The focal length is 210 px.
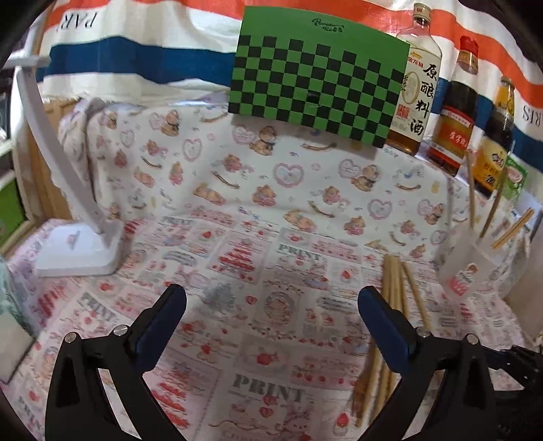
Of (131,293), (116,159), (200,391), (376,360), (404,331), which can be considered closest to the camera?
(404,331)

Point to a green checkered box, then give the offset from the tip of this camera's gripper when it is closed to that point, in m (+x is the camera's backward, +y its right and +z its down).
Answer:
(319, 75), offset (-0.028, 0.048, -0.181)

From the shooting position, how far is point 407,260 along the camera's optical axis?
27.5 cm

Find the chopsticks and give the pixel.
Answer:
[393, 303]

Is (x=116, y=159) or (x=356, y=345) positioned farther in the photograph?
(x=116, y=159)

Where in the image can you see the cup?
[475, 265]

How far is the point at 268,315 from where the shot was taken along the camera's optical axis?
0.173 metres

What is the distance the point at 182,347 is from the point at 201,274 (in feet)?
0.263

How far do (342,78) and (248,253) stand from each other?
21.4 centimetres

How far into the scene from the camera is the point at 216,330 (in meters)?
0.152

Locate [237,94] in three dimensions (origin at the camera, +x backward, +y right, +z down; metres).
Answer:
(-0.184, -0.035, -0.137)

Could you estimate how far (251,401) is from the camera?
10.7 cm

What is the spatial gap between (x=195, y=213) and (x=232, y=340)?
191mm

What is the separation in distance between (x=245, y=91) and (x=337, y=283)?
0.229 metres

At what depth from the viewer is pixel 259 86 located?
0.576 ft

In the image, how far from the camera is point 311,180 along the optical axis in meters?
0.248

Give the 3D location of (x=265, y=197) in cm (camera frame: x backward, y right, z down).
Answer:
(-27.1, -0.6, -3.7)

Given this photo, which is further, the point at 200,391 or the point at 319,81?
the point at 319,81

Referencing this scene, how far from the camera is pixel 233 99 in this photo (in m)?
0.187

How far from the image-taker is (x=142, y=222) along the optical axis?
26.8cm
